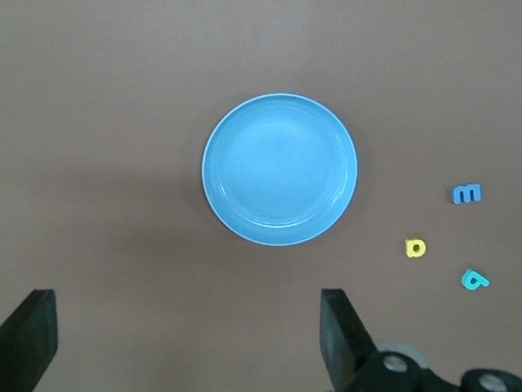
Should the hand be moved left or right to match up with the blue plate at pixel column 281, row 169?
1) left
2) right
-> 2
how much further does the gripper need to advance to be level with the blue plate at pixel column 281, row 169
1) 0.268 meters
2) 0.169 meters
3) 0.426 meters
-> 3
